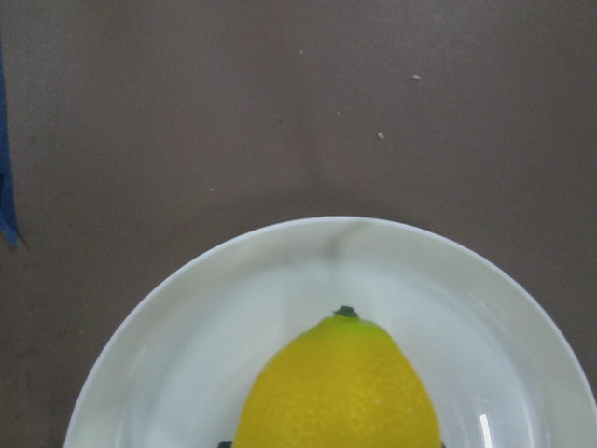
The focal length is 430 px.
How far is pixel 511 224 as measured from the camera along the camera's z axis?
0.566 ft

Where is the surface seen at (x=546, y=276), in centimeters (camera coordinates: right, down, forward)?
(9.9, 2.0, 17.2)

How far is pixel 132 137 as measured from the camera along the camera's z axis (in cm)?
16.7

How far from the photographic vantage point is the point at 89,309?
0.163 m

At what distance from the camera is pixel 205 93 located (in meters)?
0.169

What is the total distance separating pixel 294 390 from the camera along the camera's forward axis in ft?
0.462

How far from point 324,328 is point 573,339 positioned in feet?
0.332

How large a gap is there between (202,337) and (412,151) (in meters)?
0.107

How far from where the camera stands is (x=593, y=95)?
177mm

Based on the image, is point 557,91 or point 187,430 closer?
point 187,430

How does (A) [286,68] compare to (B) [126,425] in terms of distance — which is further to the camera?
(A) [286,68]

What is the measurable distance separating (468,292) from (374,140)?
6.8 cm

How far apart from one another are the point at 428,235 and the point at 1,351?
16.3 centimetres

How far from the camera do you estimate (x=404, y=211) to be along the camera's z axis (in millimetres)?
171

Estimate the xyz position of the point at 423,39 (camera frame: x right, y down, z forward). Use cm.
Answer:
(5.0, -7.5, 17.4)

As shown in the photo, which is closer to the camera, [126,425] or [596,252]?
[126,425]

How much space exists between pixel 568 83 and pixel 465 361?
0.120m

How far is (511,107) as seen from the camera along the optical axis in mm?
175

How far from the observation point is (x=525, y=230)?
17.3 centimetres

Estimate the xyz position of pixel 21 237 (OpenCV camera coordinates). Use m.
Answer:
(-0.105, 0.004, 0.163)

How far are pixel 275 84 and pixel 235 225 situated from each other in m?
0.058
